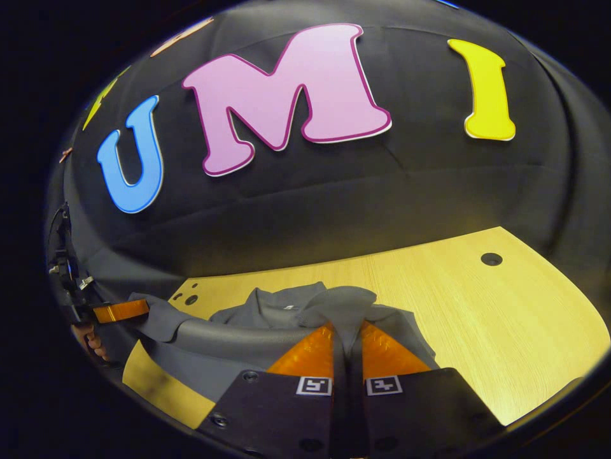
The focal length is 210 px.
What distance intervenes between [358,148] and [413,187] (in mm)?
149

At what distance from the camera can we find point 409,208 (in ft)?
1.31

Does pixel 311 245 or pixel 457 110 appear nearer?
pixel 457 110

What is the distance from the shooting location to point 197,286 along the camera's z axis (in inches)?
24.95

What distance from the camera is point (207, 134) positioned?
12.82 inches

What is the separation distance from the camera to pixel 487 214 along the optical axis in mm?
377

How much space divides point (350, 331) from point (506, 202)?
572 mm

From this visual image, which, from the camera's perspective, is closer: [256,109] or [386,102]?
[386,102]

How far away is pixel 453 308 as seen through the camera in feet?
0.85

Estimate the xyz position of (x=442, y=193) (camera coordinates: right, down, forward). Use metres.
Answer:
(0.294, -0.093, 0.365)

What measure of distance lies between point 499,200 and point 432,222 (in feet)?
0.72

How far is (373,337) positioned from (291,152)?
34.4 cm

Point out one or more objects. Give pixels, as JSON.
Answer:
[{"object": "garment", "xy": [400, 328]}]

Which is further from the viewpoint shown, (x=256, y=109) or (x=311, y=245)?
(x=311, y=245)

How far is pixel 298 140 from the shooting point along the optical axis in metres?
0.33

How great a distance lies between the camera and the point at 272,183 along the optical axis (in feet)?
1.29

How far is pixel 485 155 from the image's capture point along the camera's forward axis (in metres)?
0.28

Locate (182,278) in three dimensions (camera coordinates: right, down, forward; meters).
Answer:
(-0.503, 0.212, 0.690)
